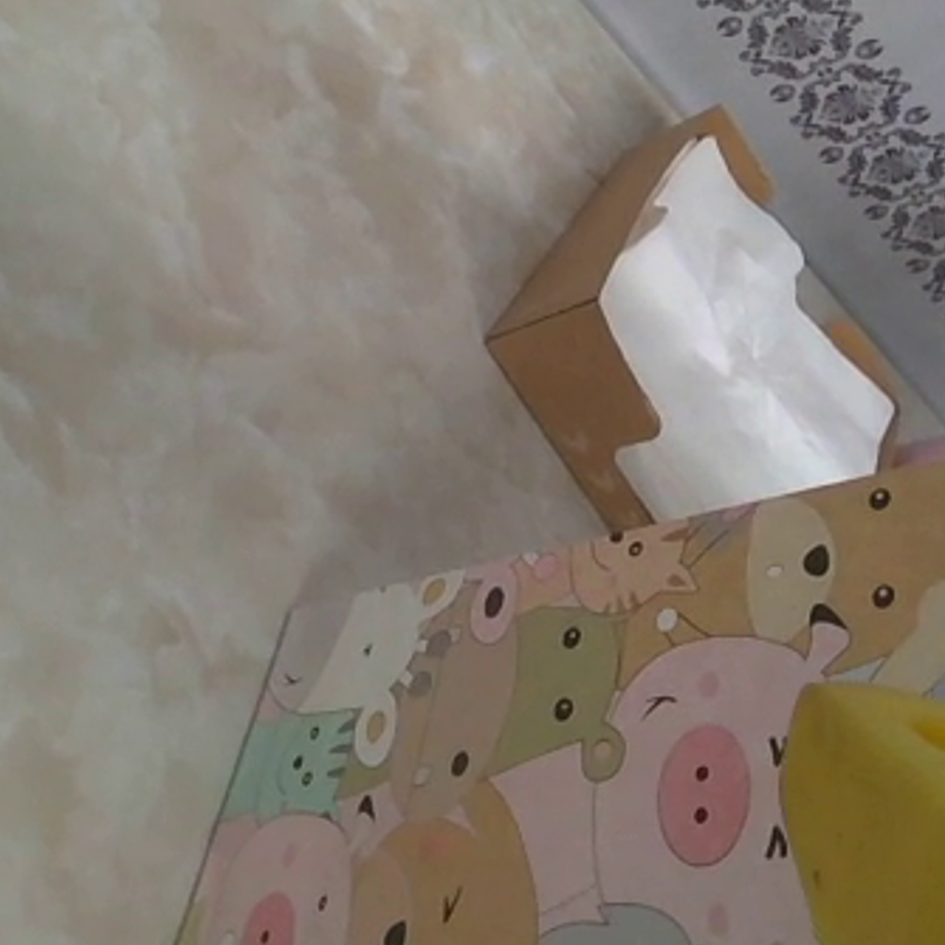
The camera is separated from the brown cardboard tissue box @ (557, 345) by 45 centimetres.
